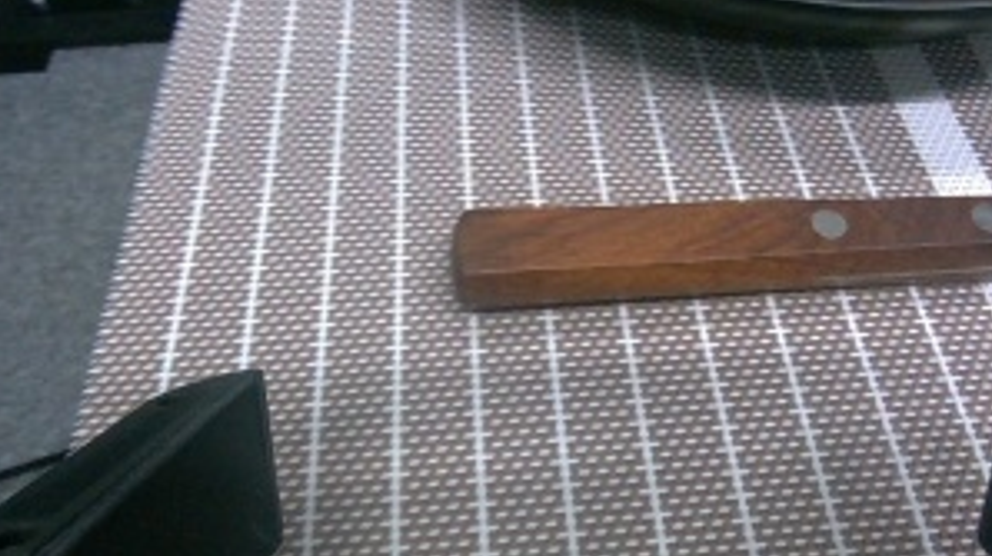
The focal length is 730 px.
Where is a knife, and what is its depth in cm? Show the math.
Location: (750, 254)
Endpoints: (859, 200), (861, 284)
Size in pixels = √((861 − 859)² + (284 − 200)²) = 84 px
Actual size ≈ 1.4 cm
Depth = focal length × actual size ÷ size in pixels = 730 × 1.4 ÷ 84 = 12.2 cm
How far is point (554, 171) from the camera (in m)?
0.14
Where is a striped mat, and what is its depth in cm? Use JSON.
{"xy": [607, 527], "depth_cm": 10.6}
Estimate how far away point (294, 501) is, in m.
0.11
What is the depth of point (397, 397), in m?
0.12
